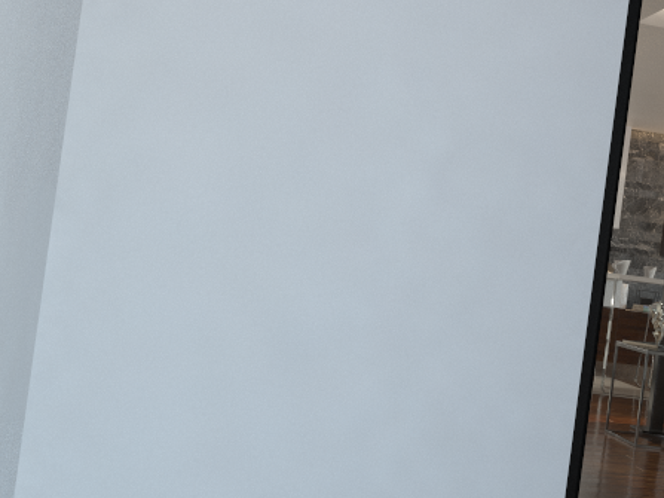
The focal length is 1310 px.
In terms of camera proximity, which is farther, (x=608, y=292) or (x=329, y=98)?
(x=608, y=292)

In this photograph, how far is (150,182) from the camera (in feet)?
6.11

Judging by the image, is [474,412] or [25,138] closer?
[25,138]

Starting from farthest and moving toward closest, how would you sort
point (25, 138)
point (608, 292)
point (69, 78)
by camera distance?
point (608, 292), point (69, 78), point (25, 138)

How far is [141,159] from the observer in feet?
6.11

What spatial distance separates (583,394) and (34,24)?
37.6 inches

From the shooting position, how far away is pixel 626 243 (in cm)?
1317

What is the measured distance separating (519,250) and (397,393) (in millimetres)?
273

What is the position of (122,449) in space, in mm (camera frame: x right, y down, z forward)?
(-282, 275, 1864)

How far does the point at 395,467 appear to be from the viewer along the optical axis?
1.90 metres

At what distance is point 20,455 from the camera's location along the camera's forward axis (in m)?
1.85

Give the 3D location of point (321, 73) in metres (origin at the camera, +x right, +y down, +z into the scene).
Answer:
(-0.01, -0.25, 1.88)

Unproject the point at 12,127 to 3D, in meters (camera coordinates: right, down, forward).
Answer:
(-0.32, -0.13, 1.42)

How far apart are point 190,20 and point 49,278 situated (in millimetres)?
401

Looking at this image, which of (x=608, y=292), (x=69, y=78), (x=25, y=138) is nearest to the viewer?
(x=25, y=138)

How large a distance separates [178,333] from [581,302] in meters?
0.58

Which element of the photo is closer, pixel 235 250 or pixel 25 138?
pixel 25 138

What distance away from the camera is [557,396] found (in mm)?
1914

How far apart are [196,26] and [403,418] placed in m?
0.62

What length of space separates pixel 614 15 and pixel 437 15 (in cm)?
27

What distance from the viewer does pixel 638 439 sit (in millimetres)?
7308

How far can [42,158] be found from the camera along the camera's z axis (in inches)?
65.7

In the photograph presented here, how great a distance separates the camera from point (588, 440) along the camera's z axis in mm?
7366
